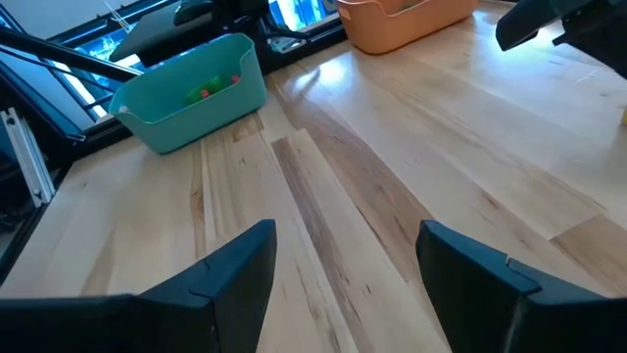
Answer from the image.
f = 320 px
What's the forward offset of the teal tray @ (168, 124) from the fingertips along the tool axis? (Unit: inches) Around 12.1 inches forward.
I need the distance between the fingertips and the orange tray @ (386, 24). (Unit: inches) 15.7 inches in a straight line.
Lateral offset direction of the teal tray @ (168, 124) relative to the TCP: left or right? That's left.
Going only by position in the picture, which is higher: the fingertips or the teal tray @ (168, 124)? The teal tray @ (168, 124) is higher in the picture.
